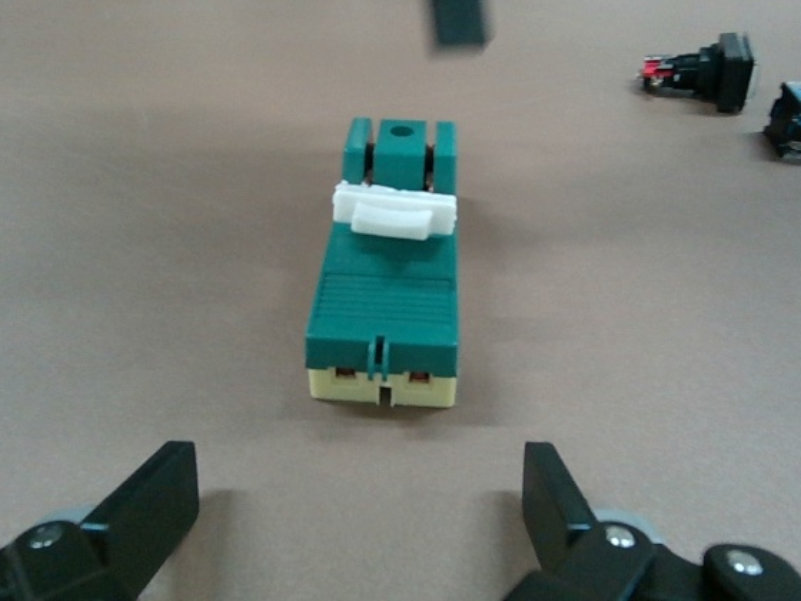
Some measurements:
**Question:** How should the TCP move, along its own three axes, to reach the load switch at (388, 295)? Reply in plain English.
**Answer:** 0.9cm right, 5.3cm up and 0.5cm forward in the gripper frame.

